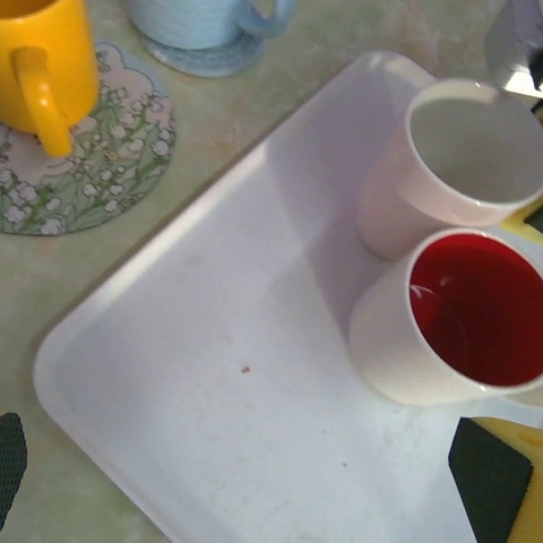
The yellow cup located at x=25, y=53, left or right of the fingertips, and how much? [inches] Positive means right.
-4.5

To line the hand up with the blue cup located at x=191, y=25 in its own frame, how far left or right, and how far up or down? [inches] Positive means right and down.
-1.4, -2.8

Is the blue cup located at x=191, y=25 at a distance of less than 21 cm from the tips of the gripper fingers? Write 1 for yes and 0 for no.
0

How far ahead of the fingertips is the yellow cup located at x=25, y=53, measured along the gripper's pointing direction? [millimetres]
190

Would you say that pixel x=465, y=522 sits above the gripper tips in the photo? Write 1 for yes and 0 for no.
0

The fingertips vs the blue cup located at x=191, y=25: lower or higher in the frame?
lower

